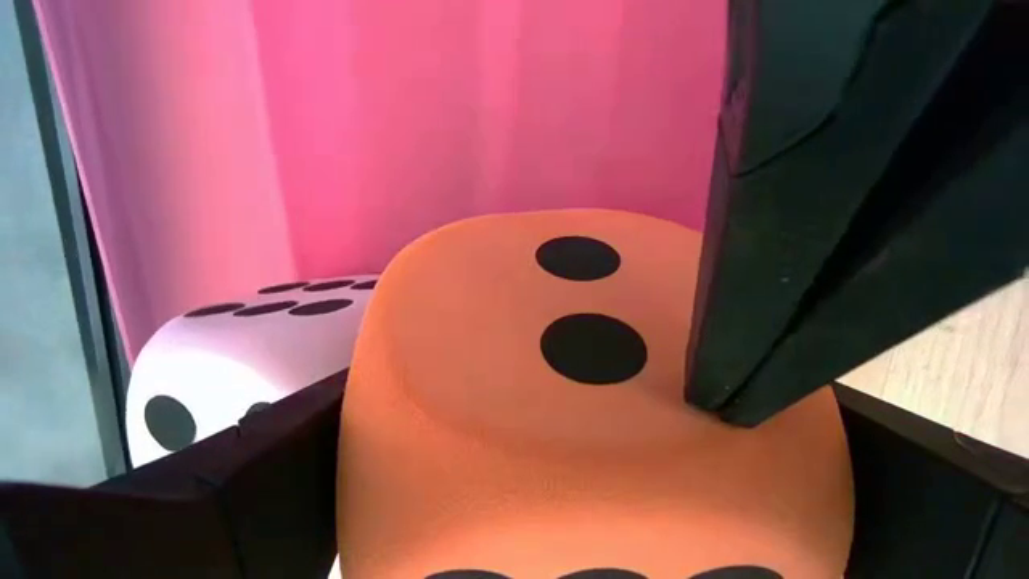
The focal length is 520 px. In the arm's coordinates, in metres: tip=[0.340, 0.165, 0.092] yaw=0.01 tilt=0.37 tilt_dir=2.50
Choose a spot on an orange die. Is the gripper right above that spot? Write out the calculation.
Orange die: pixel (561, 420)
Where the gripper would land: (567, 385)
Gap right in the picture ≈ 0.007 m
Gap up in the picture ≈ 0.007 m, after correcting for the viewing angle (in raw pixels, the point is below the landing spot)
Picture right, in the arm's axes = (cos(yaw), sin(yaw)) = (cos(0.01), sin(0.01)) = (1.000, 0.010)
Picture up, in the arm's axes = (-sin(yaw), cos(yaw)) = (-0.010, 1.000)
Move = gap right × picture right + gap up × picture up = 0.007 × (1.000, 0.010) + 0.007 × (-0.010, 1.000) = (0.007, 0.007) m
Goal = tip + move = (0.340, 0.165) + (0.007, 0.007) = (0.347, 0.172) m
Length of the move = √(0.007² + 0.007²) = 0.010 m
Lined up (within 0.02 m)? 0.010 < 0.02, so yes
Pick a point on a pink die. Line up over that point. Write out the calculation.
Pink die: pixel (211, 362)
Where the gripper would land: (567, 385)
Gap right in the picture ≈ -0.088 m
Gap up in the picture ≈ 0.000 m
Picture right, in the arm's axes = (cos(yaw), sin(yaw)) = (cos(0.01), sin(0.01)) = (1.000, 0.010)
Picture up, in the arm's axes = (-sin(yaw), cos(yaw)) = (-0.010, 1.000)
Move = gap right × picture right + gap up × picture up = -0.088 × (1.000, 0.010) + 0.000 × (-0.010, 1.000) = (-0.088, -0.001) m
Goal = tip + move = (0.340, 0.165) + (-0.088, -0.001) = (0.252, 0.164) m
Length of the move = √((-0.088)² + (-0.001)²) = 0.088 m
Lined up before moving (within 0.02 m)? 0.088 ≥ 0.02, so no
